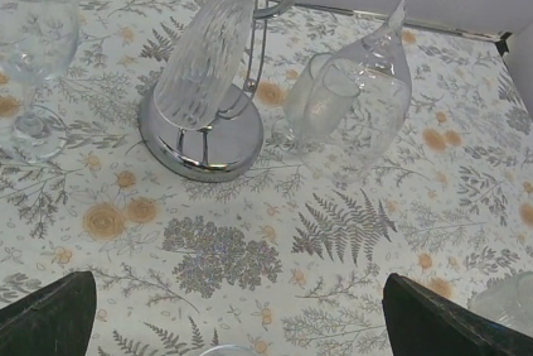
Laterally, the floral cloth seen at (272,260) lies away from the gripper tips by 3.0 cm to the right.
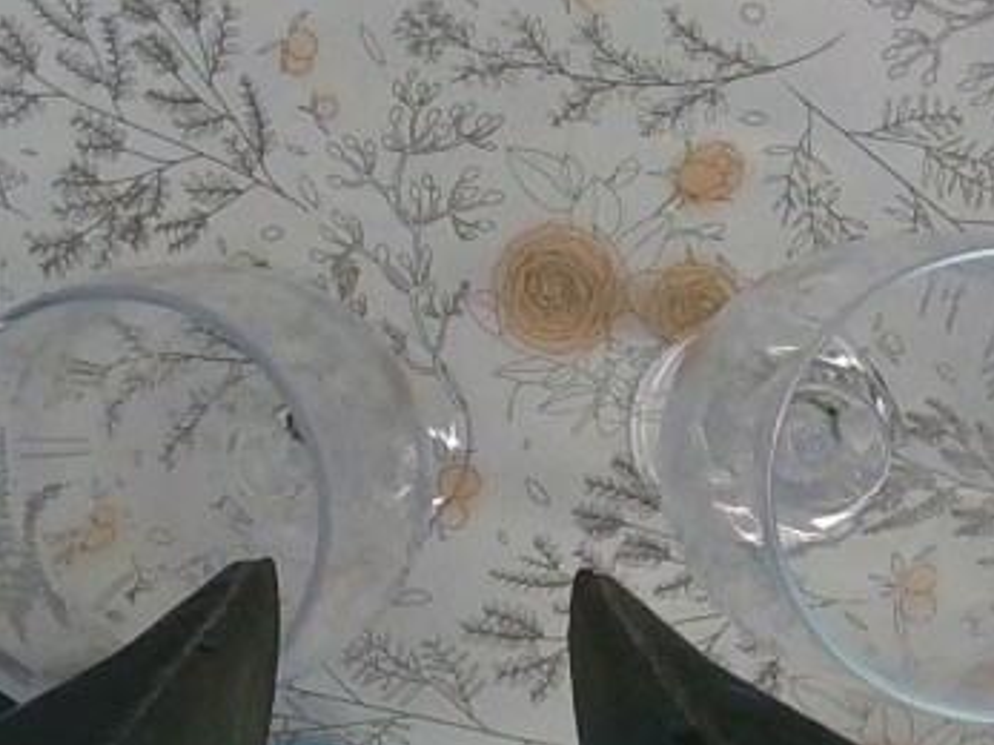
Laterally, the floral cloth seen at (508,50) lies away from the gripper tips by 2.2 cm to the right.
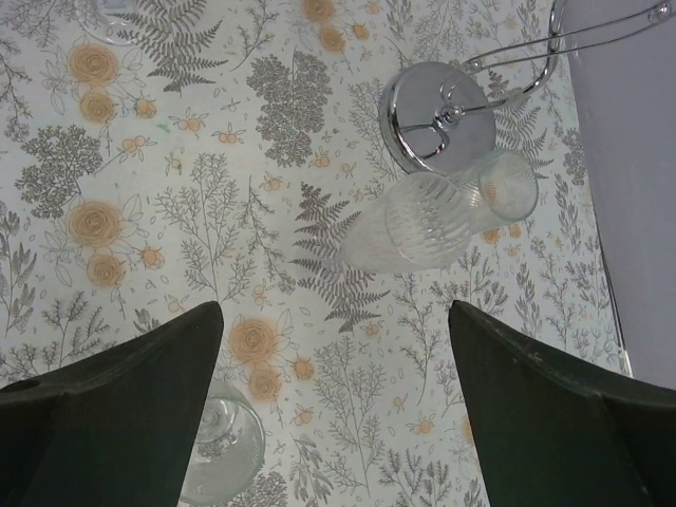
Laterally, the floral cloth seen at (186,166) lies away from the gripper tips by 14.2 cm to the left.
